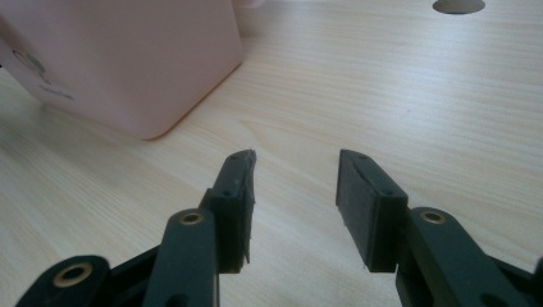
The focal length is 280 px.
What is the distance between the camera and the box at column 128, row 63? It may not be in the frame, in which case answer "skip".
19.2 centimetres
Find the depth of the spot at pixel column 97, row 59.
17.9 centimetres
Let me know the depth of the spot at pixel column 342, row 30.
31.4 centimetres
